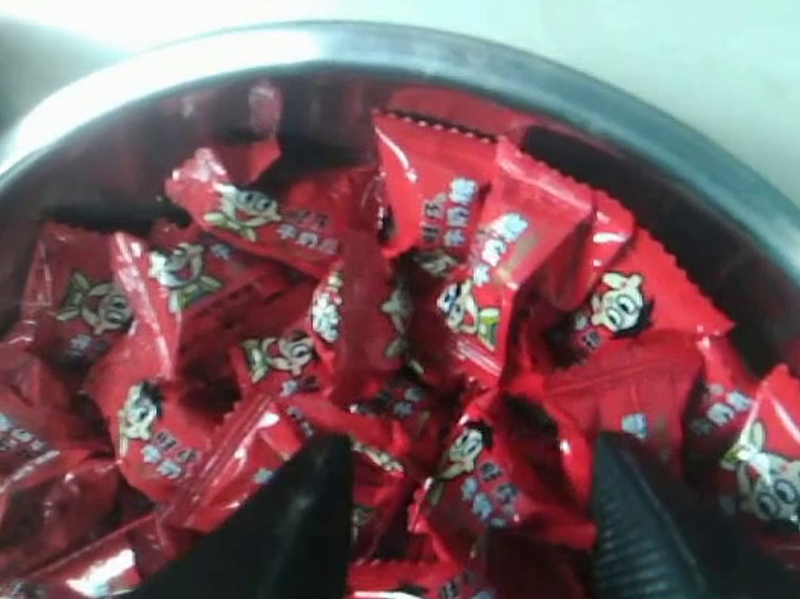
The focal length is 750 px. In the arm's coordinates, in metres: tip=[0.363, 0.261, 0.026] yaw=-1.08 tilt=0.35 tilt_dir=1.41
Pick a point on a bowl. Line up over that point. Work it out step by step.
Bowl: pixel (88, 158)
Where the gripper would land: (487, 462)
Gap right in the image ~ -0.079 m
Gap up in the image ~ 0.050 m
Image right, in the arm's axes = (cos(yaw), sin(yaw)) = (cos(-1.08), sin(-1.08)) = (0.471, -0.882)
Image up, in the arm's axes = (-sin(yaw), cos(yaw)) = (0.882, 0.471)
Move = gap right * image right + gap up * image up = -0.079 * (0.471, -0.882) + 0.050 * (0.882, 0.471) = (0.007, 0.093) m
New position = tip + move = (0.363, 0.261) + (0.007, 0.093) = (0.370, 0.354) m
Length of the move = sqrt(0.007**2 + 0.093**2) = 0.093 m
Already lined up (within 0.02 m)? 0.093 >= 0.02, so no
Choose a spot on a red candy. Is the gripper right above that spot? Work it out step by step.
Red candy: pixel (793, 479)
Where the gripper would land: (487, 462)
Gap right in the image ~ 0.049 m
Gap up in the image ~ 0.002 m
Image right, in the arm's axes = (cos(yaw), sin(yaw)) = (cos(-1.08), sin(-1.08)) = (0.471, -0.882)
Image up, in the arm's axes = (-sin(yaw), cos(yaw)) = (0.882, 0.471)
Move = gap right * image right + gap up * image up = 0.049 * (0.471, -0.882) + 0.002 * (0.882, 0.471) = (0.025, -0.042) m
New position = tip + move = (0.363, 0.261) + (0.025, -0.042) = (0.388, 0.219) m
Length of the move = sqrt(0.025**2 + (-0.042)**2) = 0.049 m
Lined up (within 0.02 m)? 0.049 >= 0.02, so no
